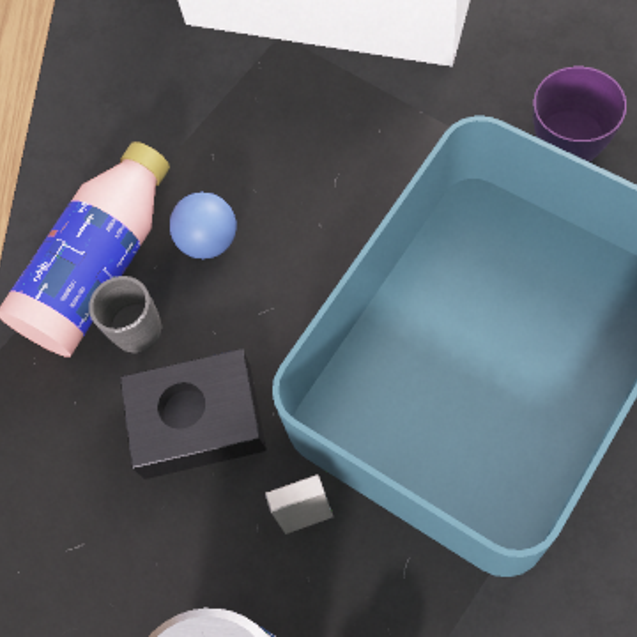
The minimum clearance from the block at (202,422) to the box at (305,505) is 4 centimetres.
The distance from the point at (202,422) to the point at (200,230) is 12 centimetres.
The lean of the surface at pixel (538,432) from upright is 90°.
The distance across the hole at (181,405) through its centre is 3 centimetres.
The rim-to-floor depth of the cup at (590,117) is 4 centimetres.
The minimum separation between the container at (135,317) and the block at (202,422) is 2 centimetres.
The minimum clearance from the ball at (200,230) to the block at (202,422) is 7 centimetres.
